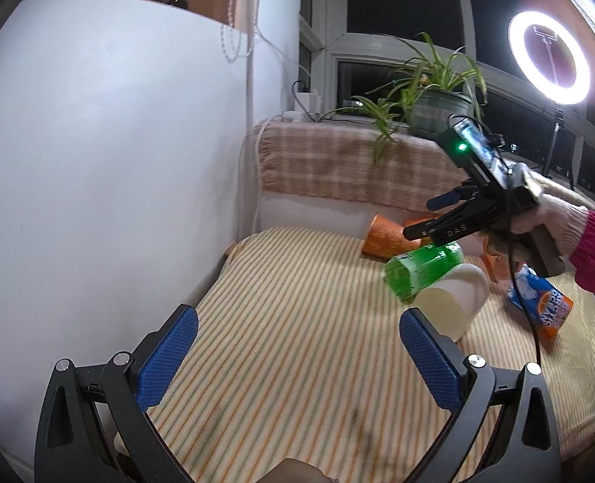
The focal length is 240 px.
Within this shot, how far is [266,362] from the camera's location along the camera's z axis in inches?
8.62

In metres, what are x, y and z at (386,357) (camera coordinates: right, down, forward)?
(0.093, 0.121, 0.221)

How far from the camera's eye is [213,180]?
0.363m

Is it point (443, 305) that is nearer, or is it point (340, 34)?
point (443, 305)

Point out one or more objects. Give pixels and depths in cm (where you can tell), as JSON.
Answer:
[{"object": "blue-and-orange cup", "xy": [540, 302]}, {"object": "striped cushion", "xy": [296, 345], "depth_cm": 23.9}, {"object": "plaid blanket", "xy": [335, 168], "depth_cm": 41.3}, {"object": "white wall", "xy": [119, 168], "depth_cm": 18.9}, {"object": "green cup", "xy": [422, 272], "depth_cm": 27.4}, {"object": "white cup", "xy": [450, 302], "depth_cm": 20.7}]

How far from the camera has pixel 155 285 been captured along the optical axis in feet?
0.892

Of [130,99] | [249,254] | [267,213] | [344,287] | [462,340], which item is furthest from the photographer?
[267,213]

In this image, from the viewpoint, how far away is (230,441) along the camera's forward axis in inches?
5.61

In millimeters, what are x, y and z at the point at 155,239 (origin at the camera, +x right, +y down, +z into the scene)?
(-176, -2, 263)

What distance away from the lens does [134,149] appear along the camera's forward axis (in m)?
0.201

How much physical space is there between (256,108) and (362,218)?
296 mm

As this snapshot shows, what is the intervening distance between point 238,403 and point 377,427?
0.123m

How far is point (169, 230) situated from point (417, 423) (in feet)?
1.162

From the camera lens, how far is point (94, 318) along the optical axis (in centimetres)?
17.8

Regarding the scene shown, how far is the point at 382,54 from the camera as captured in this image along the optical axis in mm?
793

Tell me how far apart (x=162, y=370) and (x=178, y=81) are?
31.0 cm

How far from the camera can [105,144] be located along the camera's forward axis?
164 mm

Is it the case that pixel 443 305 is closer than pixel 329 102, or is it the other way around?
pixel 443 305
